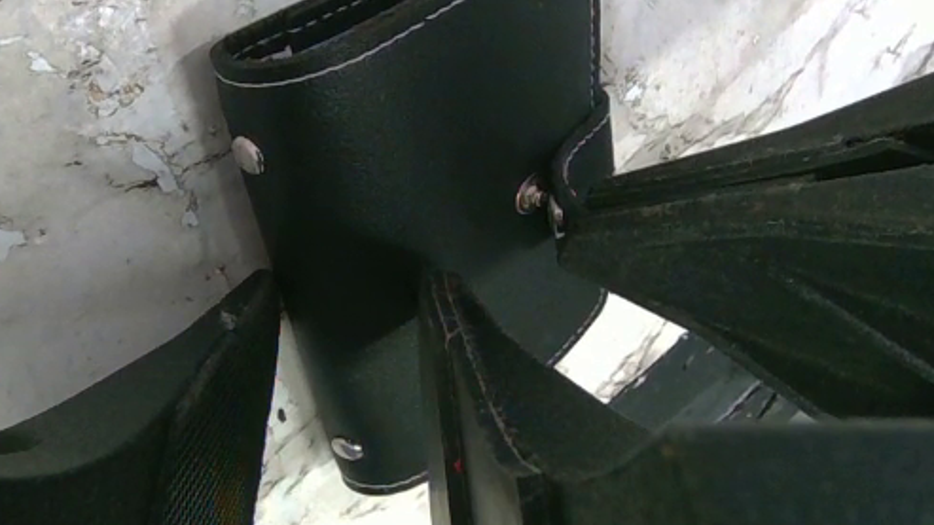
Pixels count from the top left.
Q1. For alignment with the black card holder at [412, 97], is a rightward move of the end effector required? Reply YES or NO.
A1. YES

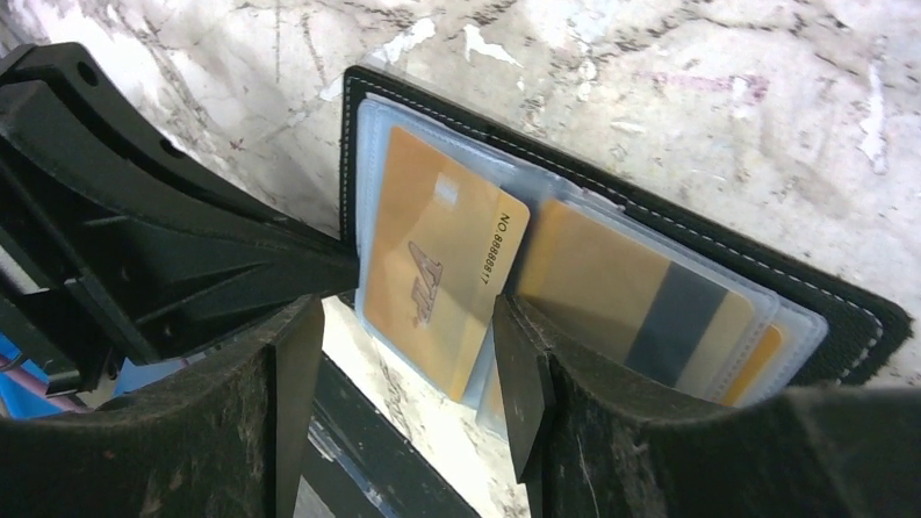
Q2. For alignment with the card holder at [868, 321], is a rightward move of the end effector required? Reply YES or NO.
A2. YES

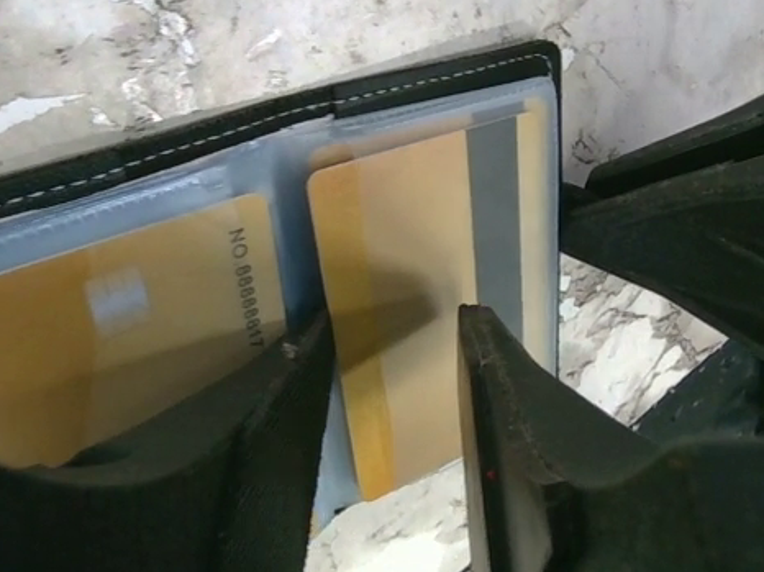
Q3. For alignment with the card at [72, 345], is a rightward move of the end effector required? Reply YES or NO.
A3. NO

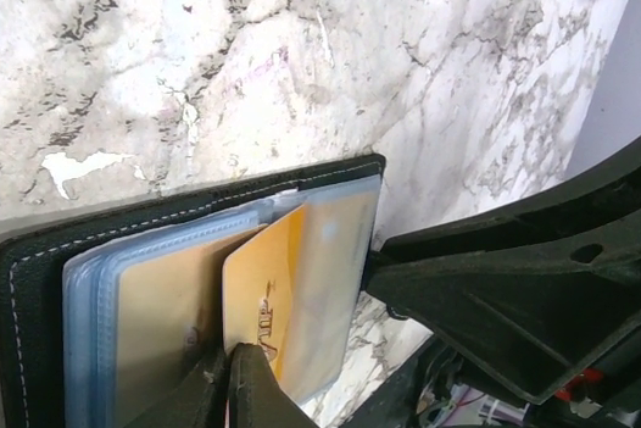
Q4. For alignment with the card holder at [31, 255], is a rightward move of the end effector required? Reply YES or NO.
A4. NO

